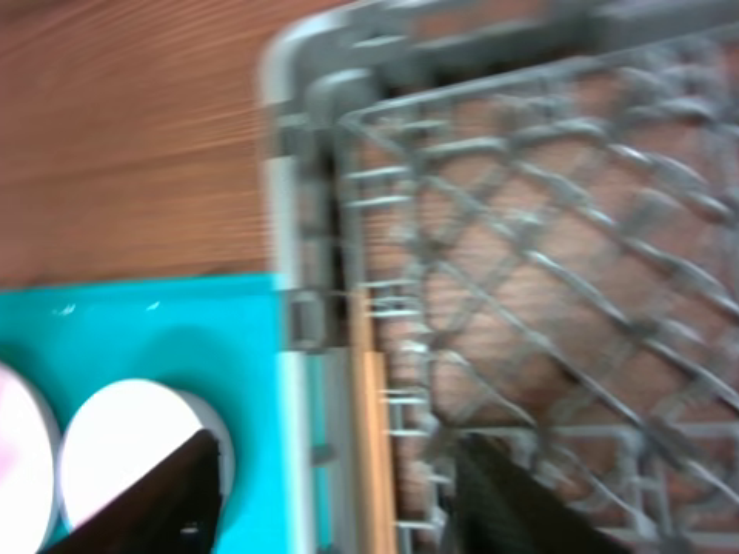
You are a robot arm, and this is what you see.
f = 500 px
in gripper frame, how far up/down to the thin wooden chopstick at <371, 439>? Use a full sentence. For the arm to point straight at the thin wooden chopstick at <371, 439>, its up/down shift in the gripper's frame is 5.4 inches down.
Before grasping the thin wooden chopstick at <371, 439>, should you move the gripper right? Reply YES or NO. YES
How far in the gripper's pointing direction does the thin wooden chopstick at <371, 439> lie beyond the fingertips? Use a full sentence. The thin wooden chopstick at <371, 439> lies ahead of the gripper tips, along the gripper axis, by 6.1 inches.
